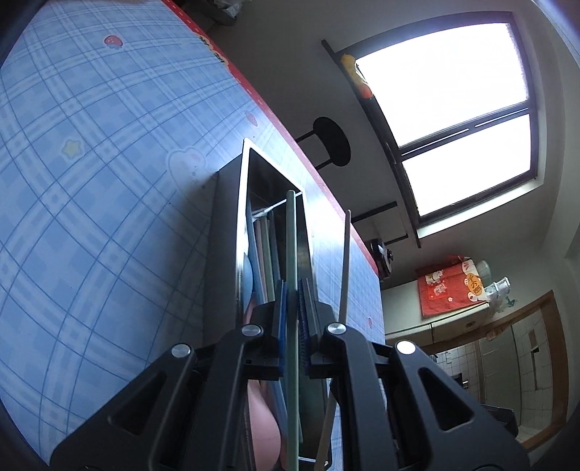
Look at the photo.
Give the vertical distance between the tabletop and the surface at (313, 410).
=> It's 31mm up.
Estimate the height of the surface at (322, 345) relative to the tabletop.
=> It's 89mm up.
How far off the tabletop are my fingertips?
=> The drop is 56mm.
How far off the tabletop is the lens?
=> The camera is at 130mm.
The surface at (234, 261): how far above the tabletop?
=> It's 37mm up.
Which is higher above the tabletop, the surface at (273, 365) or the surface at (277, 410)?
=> The surface at (273, 365) is higher.
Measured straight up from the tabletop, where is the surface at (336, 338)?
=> It's 95mm up.
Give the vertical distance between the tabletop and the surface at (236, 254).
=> It's 39mm up.
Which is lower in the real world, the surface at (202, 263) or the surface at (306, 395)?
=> The surface at (202, 263) is lower.
